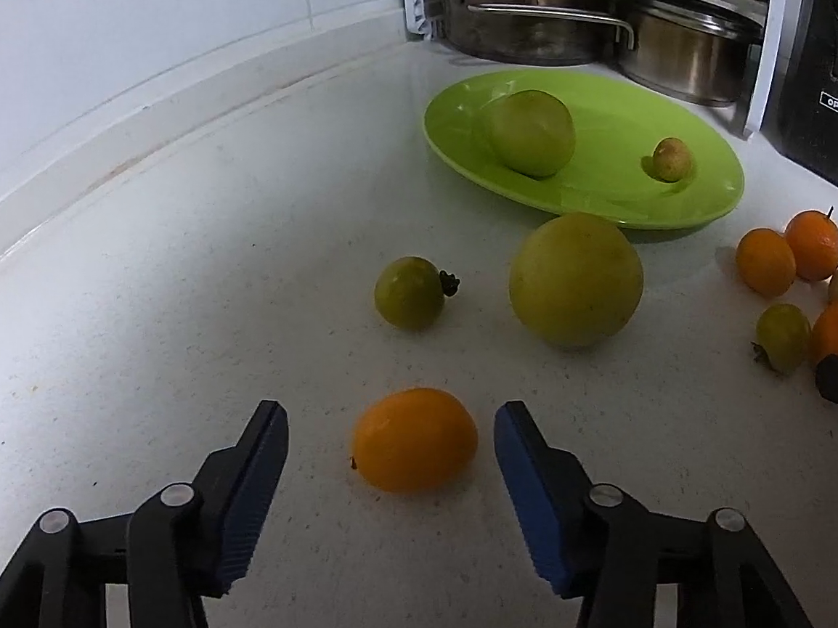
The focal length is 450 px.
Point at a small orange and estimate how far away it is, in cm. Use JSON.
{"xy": [414, 439], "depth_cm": 12.3}
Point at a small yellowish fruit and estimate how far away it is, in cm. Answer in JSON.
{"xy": [672, 159], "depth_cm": 22.1}
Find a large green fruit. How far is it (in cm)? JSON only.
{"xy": [531, 133], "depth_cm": 21.7}
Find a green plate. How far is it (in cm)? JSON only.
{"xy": [613, 194], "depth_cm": 22.9}
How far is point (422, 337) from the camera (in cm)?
18.2
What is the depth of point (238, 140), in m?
0.337
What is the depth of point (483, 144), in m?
0.265
